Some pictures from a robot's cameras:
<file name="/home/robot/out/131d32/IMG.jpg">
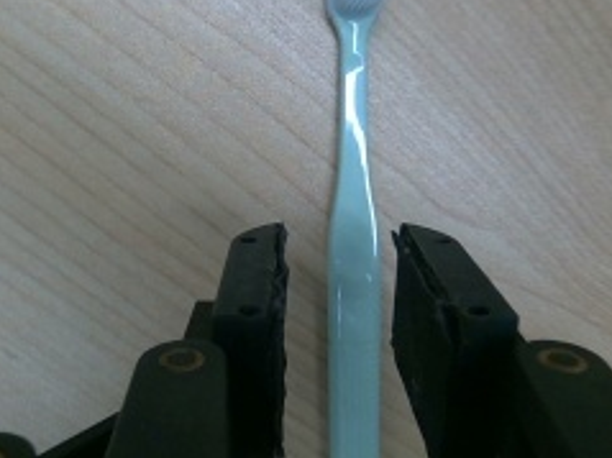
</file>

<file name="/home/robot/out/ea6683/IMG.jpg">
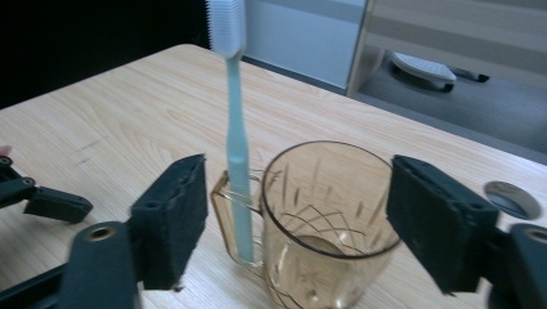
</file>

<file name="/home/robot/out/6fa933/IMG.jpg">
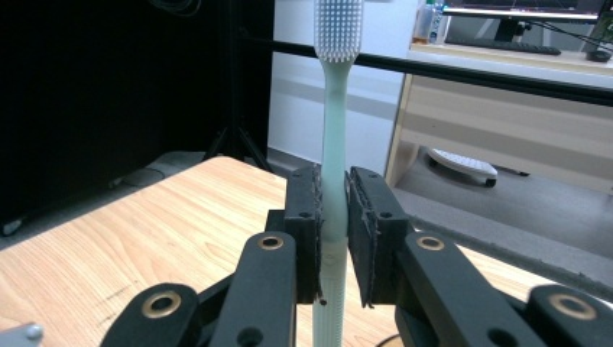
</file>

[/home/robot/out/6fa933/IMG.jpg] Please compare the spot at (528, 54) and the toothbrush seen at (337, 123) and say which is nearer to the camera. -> The toothbrush seen at (337, 123)
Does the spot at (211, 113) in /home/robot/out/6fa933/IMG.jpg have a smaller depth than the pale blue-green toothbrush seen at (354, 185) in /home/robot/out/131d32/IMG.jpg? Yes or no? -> No
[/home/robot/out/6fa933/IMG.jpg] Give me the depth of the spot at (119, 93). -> 1.314m
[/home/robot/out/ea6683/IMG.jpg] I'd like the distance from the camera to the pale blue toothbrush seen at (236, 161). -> 0.152m
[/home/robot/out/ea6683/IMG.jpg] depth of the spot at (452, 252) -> 0.069m
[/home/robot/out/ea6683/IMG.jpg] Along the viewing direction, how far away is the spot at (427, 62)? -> 1.871m
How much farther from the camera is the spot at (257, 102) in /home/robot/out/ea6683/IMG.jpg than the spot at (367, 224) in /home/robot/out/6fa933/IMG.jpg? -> 0.318m
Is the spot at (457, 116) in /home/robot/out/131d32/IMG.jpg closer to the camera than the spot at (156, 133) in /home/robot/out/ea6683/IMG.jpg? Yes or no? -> Yes
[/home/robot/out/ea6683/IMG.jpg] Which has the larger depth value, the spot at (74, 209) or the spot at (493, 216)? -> The spot at (74, 209)
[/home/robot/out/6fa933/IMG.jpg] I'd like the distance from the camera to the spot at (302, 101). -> 1.707m
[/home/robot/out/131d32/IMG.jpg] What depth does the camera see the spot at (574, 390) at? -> 0.064m
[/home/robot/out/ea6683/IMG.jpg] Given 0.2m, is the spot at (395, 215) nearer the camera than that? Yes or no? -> Yes
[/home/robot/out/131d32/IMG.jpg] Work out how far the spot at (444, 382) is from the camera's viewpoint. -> 0.075m
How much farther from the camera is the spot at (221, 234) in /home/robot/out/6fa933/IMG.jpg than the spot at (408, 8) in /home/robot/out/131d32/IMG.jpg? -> 0.254m
